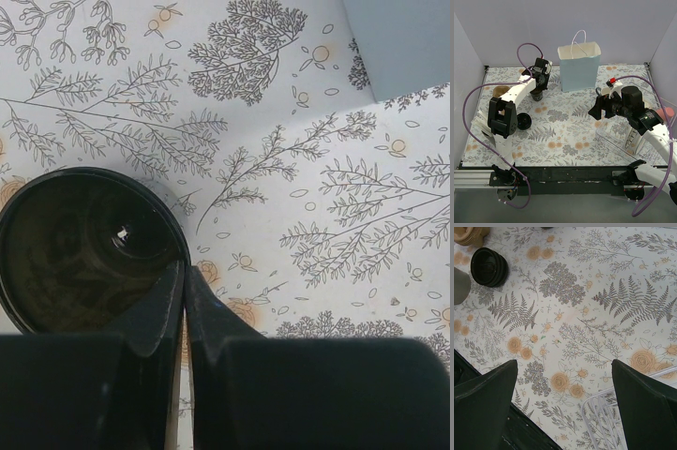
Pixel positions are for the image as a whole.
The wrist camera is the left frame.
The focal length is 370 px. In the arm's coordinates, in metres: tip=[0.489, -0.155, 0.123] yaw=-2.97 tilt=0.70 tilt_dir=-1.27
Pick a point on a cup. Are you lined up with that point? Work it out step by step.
Cup: at (73, 253)
Spot straight below the gripper: (202, 227)
Error right in the image: about -0.065 m
Error up in the image: about -0.004 m
Image right, in the arm's axes = (cos(yaw), sin(yaw)) = (cos(-2.97), sin(-2.97)) = (-0.985, -0.171)
Image up, in the arm's axes = (-sin(yaw), cos(yaw)) = (0.171, -0.985)
Move = error right * image right + error up * image up = -0.065 * (-0.985, -0.171) + (-0.004) * (0.171, -0.985) = (0.063, 0.015) m
Target = tip + move = (0.489, -0.155) + (0.063, 0.015) = (0.552, -0.140) m
Distance to move = sqrt(0.063^2 + 0.015^2) = 0.065 m
Lined up (within 0.02 m)? 0.065 >= 0.02, so no
